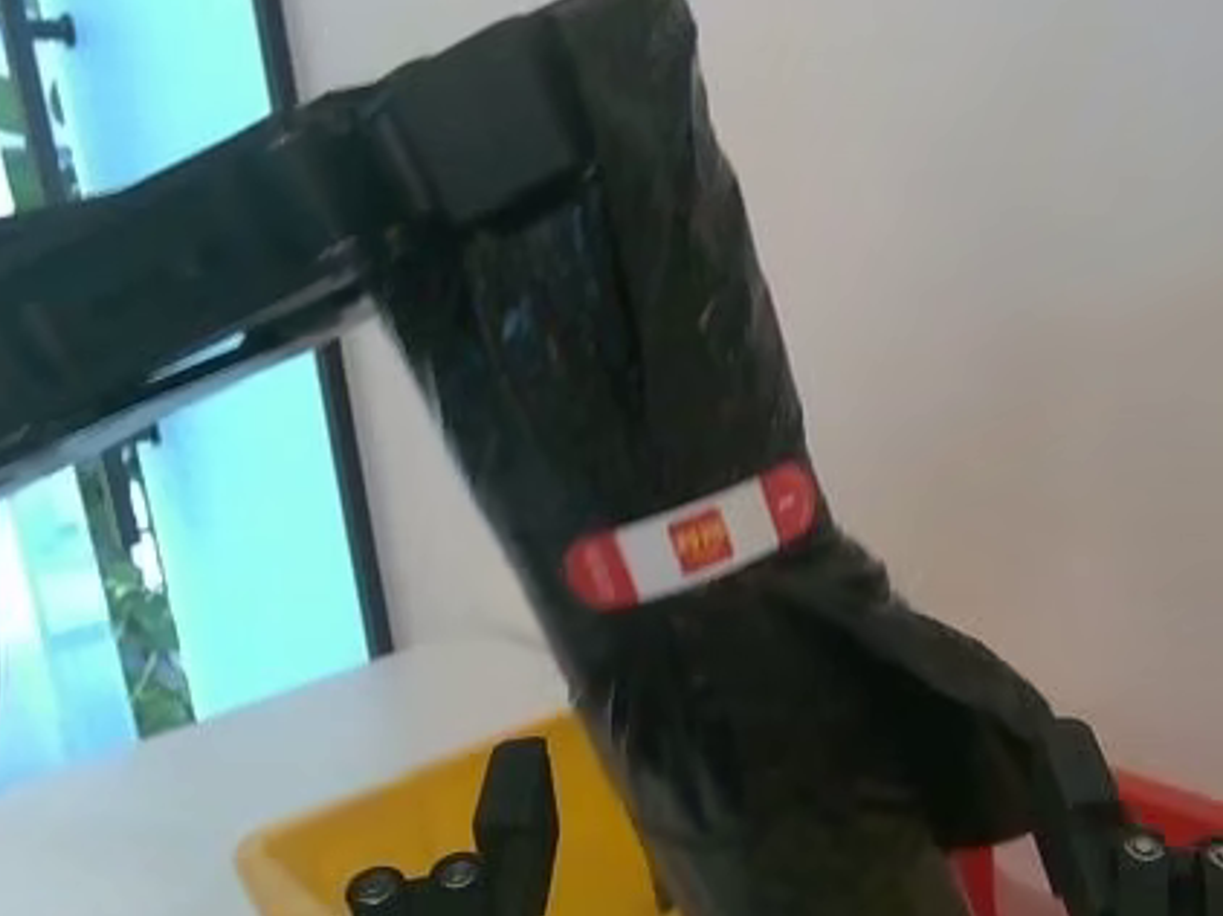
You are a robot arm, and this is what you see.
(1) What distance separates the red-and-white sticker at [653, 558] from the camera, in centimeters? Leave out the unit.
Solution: 15.8
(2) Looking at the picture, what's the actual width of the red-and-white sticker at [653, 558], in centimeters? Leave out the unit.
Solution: 1.2
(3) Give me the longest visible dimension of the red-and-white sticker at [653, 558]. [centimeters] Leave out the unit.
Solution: 3.7
